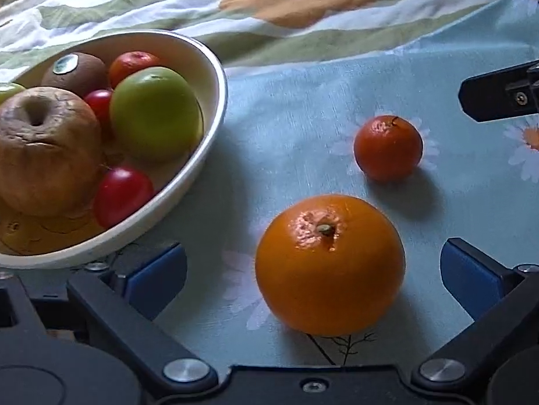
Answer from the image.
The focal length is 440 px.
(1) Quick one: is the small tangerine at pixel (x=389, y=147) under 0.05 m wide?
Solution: Yes
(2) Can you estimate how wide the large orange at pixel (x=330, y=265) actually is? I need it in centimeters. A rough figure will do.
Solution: 6 cm
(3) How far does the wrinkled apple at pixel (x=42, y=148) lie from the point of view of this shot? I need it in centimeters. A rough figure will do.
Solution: 18 cm
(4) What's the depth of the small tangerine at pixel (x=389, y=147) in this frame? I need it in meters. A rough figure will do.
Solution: 0.22 m
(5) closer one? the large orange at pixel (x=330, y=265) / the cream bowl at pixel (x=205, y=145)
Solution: The large orange
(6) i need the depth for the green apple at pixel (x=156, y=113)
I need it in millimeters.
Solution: 223 mm
